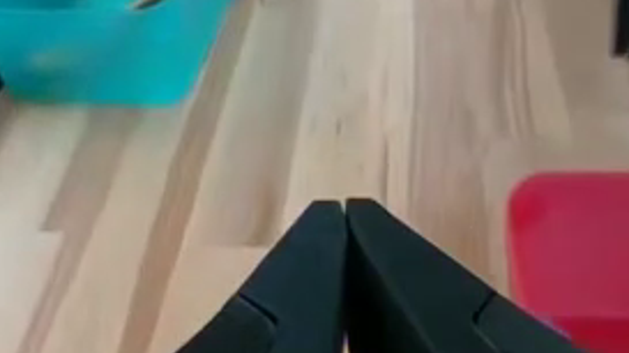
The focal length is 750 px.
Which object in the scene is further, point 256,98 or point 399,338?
point 256,98

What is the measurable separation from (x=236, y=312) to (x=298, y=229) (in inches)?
0.96

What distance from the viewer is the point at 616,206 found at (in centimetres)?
26.0

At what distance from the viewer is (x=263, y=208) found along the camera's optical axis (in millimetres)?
352

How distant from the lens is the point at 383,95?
1.327 ft

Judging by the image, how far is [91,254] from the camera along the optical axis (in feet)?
1.112

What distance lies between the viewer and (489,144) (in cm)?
37.0

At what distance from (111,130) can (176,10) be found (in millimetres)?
77

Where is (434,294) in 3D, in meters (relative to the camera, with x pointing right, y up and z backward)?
(0.012, -0.012, -0.076)

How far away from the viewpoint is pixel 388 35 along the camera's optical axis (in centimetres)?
44.4

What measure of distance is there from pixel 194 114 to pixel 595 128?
0.679ft

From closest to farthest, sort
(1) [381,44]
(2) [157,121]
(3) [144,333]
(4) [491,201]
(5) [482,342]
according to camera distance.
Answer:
(5) [482,342] < (3) [144,333] < (4) [491,201] < (2) [157,121] < (1) [381,44]

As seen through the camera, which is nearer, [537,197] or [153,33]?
[537,197]

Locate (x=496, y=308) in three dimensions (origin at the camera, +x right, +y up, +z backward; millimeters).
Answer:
(17, -12, -73)

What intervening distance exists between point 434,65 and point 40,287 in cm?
23.6

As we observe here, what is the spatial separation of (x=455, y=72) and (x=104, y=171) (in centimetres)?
19.5

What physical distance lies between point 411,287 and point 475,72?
0.349m

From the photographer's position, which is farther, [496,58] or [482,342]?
[496,58]

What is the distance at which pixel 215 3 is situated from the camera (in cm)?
45.1

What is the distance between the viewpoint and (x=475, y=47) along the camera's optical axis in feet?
1.405

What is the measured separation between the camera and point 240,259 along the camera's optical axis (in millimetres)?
331

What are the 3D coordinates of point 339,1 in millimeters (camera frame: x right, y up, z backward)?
(16, 114, -478)

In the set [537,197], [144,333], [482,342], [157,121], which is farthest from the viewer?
[157,121]
